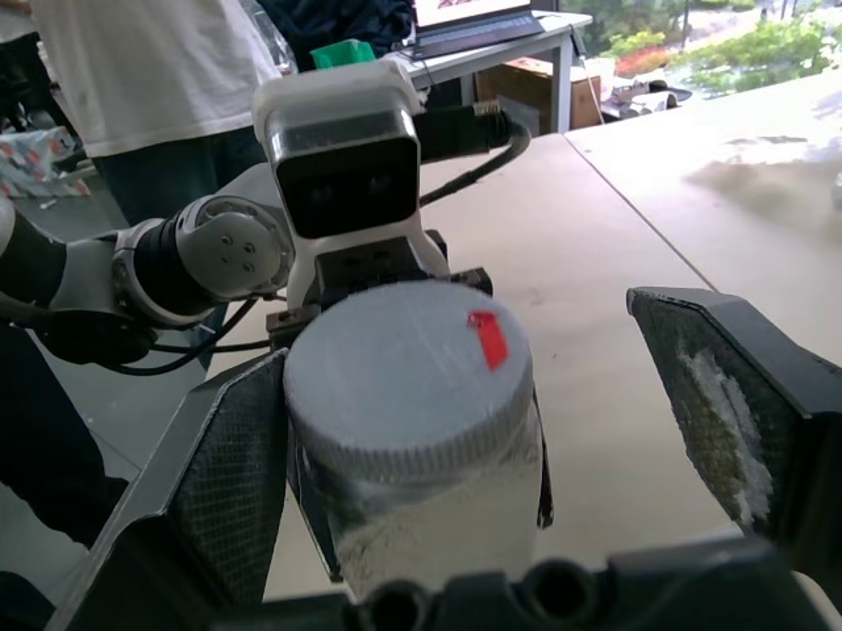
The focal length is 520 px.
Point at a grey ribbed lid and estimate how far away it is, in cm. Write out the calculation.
Pixel: (409, 370)
Opposite edges: (284, 391), (531, 372)
Size in pixels = √((531 − 284)² + (391 − 372)²) = 248 px
Real size ≈ 4.3 cm
Depth = focal length × real size / size in pixels = 520 × 4.3 / 248 = 9.0 cm
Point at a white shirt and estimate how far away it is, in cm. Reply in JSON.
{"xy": [146, 79], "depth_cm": 91.8}
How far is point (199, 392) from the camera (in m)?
0.079
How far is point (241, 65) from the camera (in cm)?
98.3
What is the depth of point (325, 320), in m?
0.106
